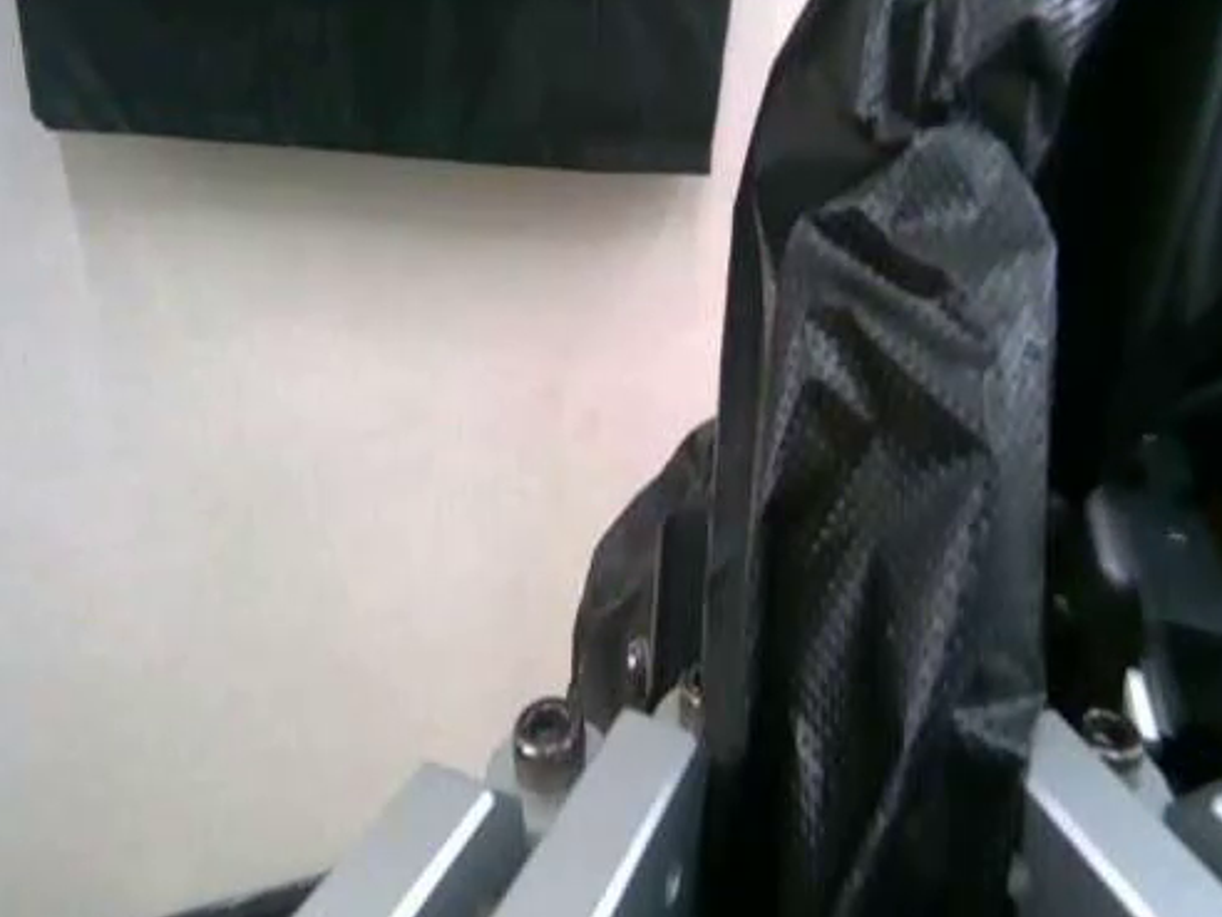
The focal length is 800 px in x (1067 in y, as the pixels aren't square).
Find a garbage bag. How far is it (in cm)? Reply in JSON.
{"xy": [542, 26], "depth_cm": 38.5}
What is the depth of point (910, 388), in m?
0.08
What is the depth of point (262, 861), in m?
0.50
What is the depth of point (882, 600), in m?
0.08
